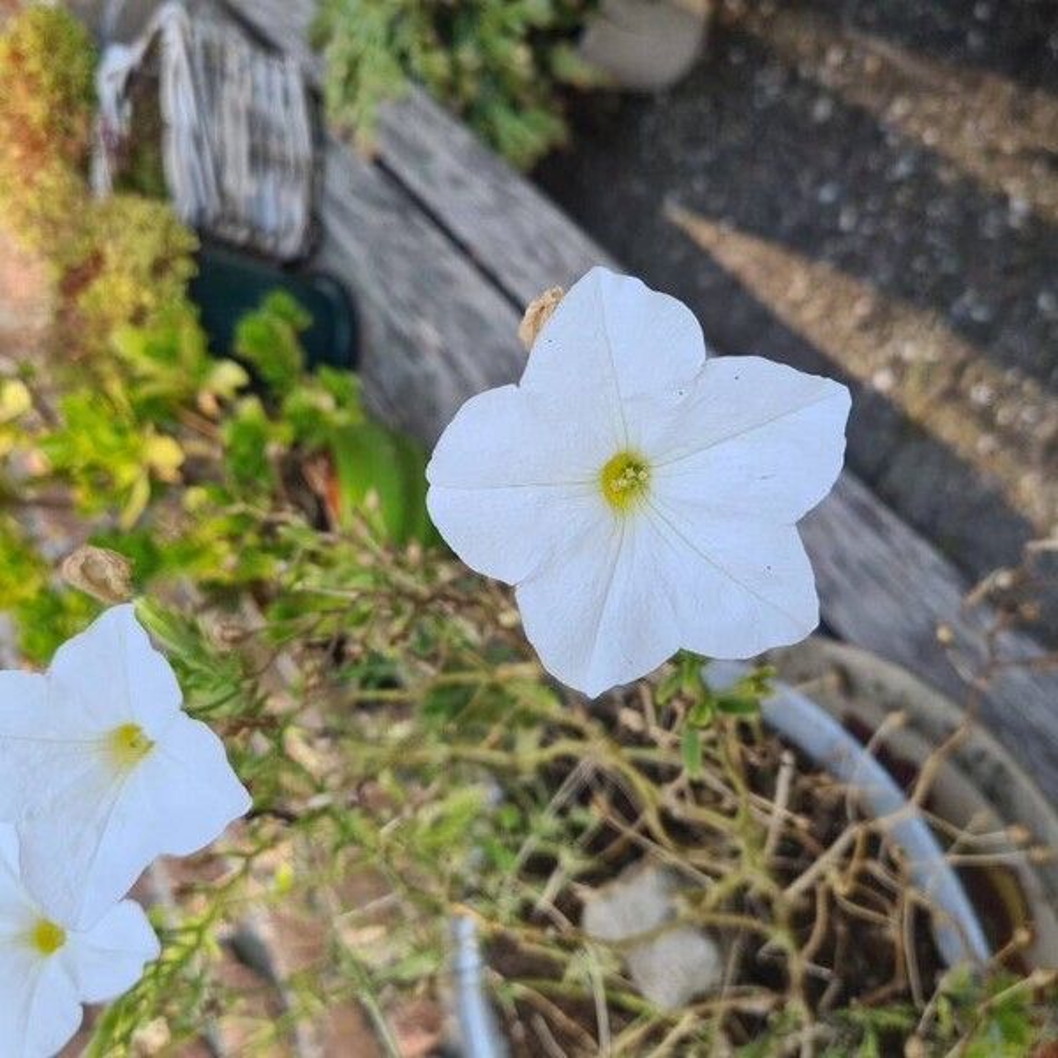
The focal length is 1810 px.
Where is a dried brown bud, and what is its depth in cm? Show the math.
Position in the image: (99, 573)
Opposite edges: (64, 559), (131, 586)
Apparent size = √((131 - 64)² + (586 - 559)²) = 72 px
Real size ≈ 1.3 cm
Depth = focal length × real size / apparent size = 1810 × 1.3 / 72 = 32.7 cm
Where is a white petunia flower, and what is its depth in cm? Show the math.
Position in the image: (642, 487)
Opposite edges: (455, 420), (808, 561)
Apparent size = √((808 - 455)² + (561 - 420)²) = 380 px
Real size ≈ 6.4 cm
Depth = focal length × real size / apparent size = 1810 × 6.4 / 380 = 30.5 cm
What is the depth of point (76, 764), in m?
0.320
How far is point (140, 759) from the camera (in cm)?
32.0
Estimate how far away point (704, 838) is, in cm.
46.5
